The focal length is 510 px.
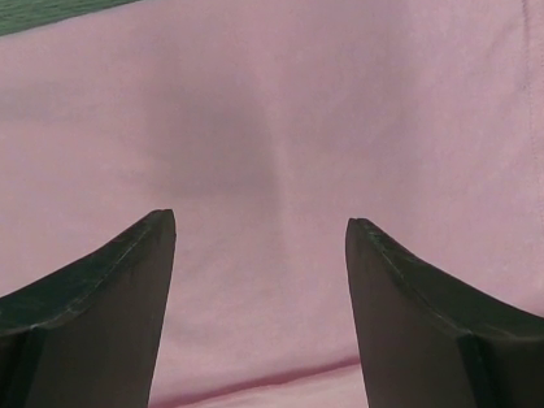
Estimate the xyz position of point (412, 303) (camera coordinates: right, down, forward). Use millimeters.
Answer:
(23, 16, 86)

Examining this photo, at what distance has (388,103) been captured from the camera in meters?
0.228

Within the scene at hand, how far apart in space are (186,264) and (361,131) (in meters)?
0.102

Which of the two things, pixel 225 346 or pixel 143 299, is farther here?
pixel 225 346

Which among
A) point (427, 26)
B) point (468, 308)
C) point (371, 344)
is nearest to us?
point (468, 308)

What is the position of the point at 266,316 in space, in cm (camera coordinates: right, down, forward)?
(-0.2, 5.3, 24.6)

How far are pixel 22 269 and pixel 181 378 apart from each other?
0.302ft

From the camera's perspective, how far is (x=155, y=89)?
227 millimetres

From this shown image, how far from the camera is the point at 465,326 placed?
73 mm

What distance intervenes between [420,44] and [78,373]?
0.199 m

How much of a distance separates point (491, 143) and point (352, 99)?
0.219ft

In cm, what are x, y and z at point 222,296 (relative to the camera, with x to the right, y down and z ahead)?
(-2.3, 4.4, 24.4)

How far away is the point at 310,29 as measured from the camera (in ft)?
0.729

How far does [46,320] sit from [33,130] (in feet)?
0.598

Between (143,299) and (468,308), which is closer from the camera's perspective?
(468,308)

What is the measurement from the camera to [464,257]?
0.240 meters

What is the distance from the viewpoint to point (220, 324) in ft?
0.808

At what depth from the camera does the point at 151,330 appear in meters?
0.125

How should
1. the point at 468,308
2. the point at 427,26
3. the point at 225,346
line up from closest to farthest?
1. the point at 468,308
2. the point at 427,26
3. the point at 225,346

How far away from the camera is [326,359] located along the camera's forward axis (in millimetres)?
249

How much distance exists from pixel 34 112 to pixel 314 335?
0.168 metres

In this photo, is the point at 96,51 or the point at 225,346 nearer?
the point at 96,51

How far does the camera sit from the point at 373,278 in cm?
11.5
